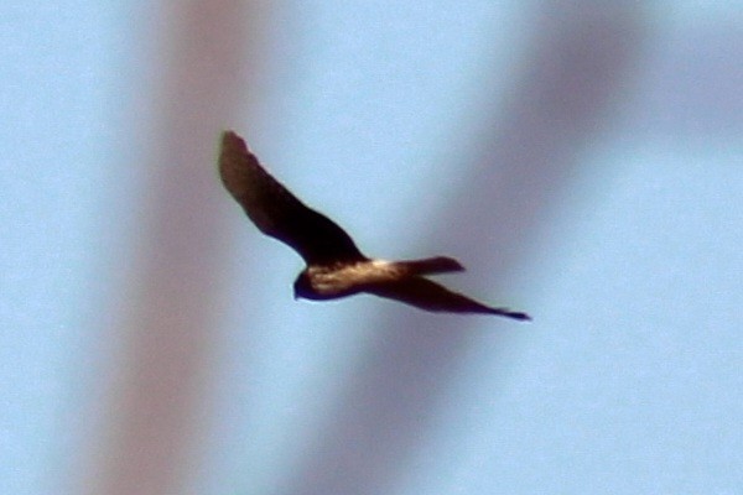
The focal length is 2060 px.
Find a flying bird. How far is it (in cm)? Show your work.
Location: (336, 245)
Edges: (219, 171), (526, 319)
Span in the image = sqrt((526 - 219)^2 + (319 - 171)^2) = 341 px
Physical span ≈ 74.0 cm
Depth = focal length * physical span / span in the image = 2060 * 74.0 / 341 = 447.0 cm
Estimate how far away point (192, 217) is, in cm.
585.4
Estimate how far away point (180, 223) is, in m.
5.82
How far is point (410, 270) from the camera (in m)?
4.48
